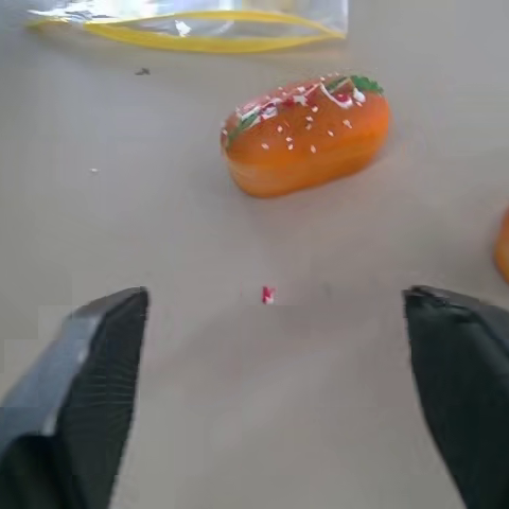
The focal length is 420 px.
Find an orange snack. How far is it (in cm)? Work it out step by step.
Position in the image: (311, 133)
Endpoints: (226, 156), (388, 111)
Span in pixels = sqrt((388 - 226)^2 + (156 - 111)^2) = 168 px
Actual span ≈ 7.8 cm
Depth = focal length * actual span / span in pixels = 420 * 7.8 / 168 = 19.5 cm
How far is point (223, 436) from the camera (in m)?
0.145
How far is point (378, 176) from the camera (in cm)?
21.2
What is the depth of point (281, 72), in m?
0.257
